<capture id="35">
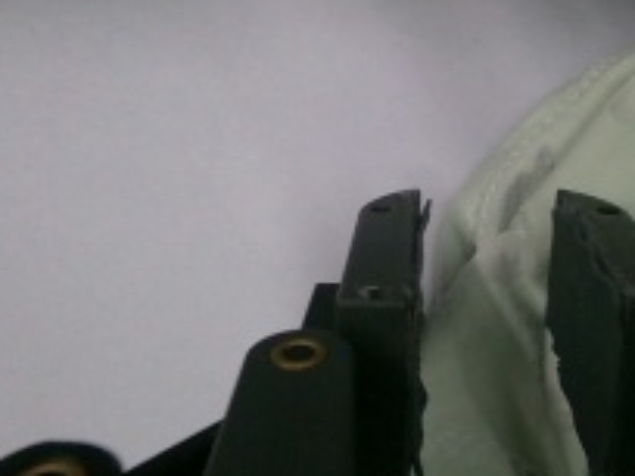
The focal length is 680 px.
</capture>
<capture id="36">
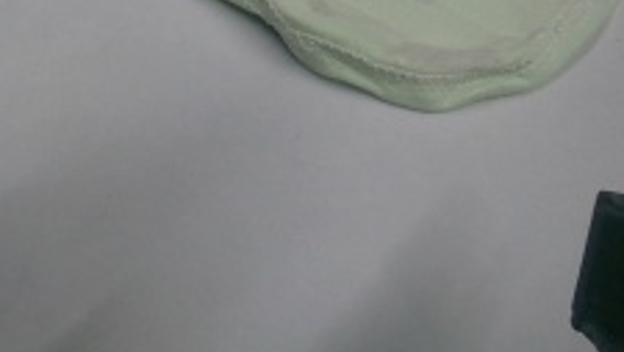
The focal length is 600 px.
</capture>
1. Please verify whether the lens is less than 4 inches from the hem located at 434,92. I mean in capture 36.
No.
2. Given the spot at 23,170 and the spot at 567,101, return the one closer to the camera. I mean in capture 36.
The spot at 23,170.
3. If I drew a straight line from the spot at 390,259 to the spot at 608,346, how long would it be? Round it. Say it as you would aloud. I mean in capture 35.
One inch.
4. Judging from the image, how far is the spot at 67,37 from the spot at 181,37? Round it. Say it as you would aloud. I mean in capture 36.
One inch.
